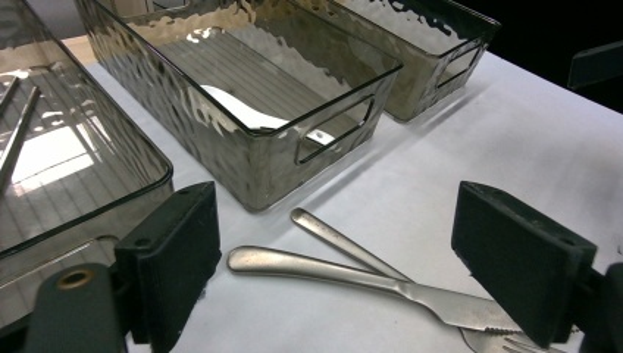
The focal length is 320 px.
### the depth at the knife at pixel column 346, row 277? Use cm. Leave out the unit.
20.4

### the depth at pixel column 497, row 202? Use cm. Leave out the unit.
8.1

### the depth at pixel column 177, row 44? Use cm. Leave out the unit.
35.8

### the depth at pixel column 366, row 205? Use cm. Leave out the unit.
25.2

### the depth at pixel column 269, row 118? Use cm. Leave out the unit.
28.5

